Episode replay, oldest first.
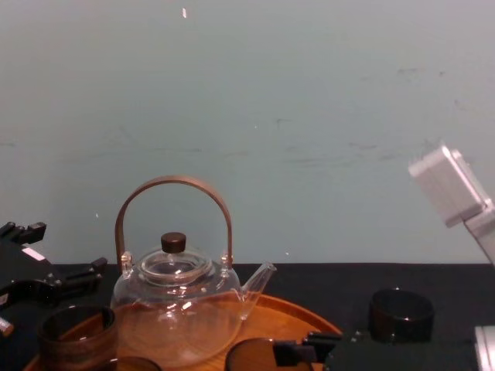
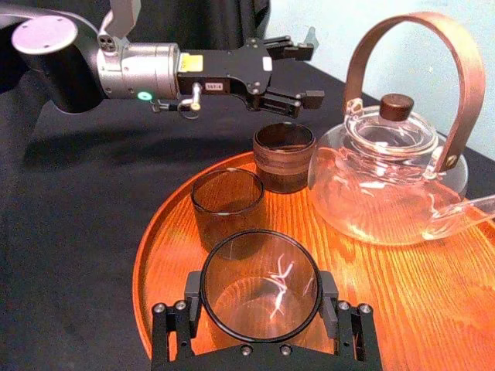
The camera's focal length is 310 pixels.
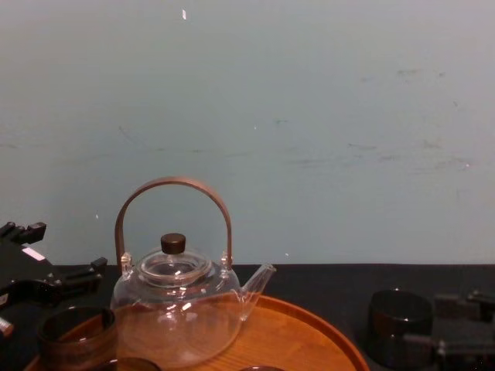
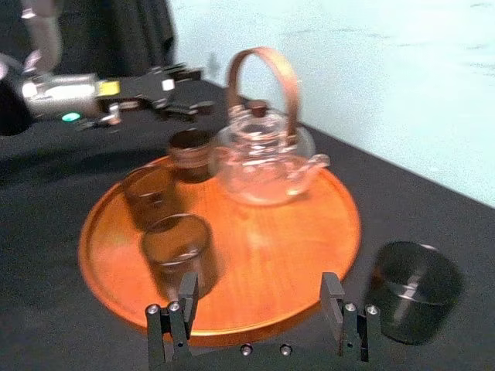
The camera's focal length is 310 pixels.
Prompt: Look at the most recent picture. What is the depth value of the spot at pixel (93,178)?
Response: 490 mm

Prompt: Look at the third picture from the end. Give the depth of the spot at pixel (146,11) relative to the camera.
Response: 816 mm

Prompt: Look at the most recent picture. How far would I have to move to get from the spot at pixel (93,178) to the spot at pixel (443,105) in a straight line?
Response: 524 mm

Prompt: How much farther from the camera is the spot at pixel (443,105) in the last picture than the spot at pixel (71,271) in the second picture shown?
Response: 107 mm

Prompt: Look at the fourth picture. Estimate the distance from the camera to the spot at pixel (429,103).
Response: 412 mm

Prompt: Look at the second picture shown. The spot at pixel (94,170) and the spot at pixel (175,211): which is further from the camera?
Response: the spot at pixel (94,170)

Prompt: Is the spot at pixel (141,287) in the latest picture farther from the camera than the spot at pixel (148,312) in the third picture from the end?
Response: yep

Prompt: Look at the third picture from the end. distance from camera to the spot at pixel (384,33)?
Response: 258 mm

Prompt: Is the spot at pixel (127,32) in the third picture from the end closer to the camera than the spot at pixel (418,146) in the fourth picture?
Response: yep

